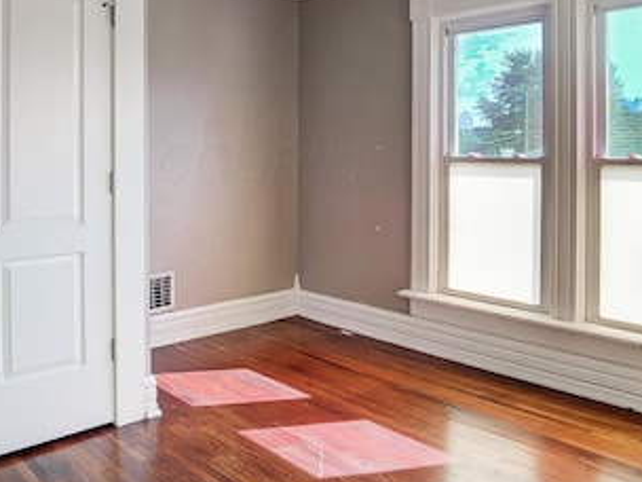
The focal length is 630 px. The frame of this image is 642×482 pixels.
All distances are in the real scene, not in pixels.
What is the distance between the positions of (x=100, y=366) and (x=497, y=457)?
5.77 feet

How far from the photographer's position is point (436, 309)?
13.2ft

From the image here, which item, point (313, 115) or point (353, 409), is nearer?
point (353, 409)

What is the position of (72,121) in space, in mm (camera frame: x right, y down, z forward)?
(-1085, -523, 2648)

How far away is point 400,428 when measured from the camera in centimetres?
303

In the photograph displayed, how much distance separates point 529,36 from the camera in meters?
3.49

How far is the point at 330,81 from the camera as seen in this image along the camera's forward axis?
4.45m

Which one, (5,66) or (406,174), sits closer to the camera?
(5,66)

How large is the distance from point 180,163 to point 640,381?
289cm

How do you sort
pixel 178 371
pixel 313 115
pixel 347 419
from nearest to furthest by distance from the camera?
pixel 347 419
pixel 178 371
pixel 313 115

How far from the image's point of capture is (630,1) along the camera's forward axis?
10.1ft

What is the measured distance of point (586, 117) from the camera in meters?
3.27

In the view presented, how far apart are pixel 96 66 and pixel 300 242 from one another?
96.1 inches

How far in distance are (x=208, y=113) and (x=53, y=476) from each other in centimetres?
246

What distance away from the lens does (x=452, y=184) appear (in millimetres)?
3948

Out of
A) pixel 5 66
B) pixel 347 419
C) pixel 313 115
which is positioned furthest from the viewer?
pixel 313 115

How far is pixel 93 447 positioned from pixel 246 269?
77.5 inches

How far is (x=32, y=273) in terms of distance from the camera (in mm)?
2637

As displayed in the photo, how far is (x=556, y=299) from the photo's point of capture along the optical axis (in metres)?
3.48

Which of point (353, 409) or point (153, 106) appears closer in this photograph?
point (353, 409)

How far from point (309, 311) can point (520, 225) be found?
1.80m

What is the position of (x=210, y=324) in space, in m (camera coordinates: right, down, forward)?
(-0.77, 0.56, 4.40)

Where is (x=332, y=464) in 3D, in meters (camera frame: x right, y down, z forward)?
(0.04, 0.89, 2.69)
